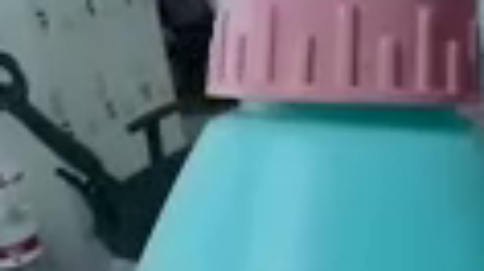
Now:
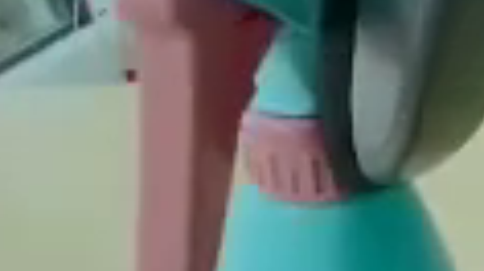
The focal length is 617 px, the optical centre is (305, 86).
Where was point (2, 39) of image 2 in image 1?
out of view
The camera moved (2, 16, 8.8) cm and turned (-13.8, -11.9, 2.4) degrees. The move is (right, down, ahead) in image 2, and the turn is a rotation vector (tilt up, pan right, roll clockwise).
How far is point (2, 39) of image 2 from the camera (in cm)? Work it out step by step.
Same point in image 1: out of view, so can't triangulate
Depth ≈ 260.0 cm
